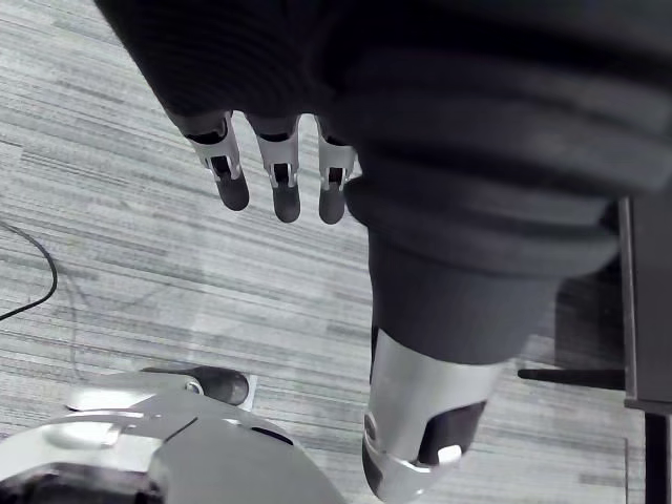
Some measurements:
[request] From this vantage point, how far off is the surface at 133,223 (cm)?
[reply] I'd say 59.3 centimetres.
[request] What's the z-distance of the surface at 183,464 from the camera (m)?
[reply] 0.128 metres, roughly.
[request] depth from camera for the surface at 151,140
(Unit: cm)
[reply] 63.0 centimetres, roughly.
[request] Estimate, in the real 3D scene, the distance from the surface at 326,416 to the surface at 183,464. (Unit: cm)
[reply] Approximately 55.2 centimetres.
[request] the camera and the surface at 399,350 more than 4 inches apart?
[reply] No.
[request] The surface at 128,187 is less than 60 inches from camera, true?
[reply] Yes.
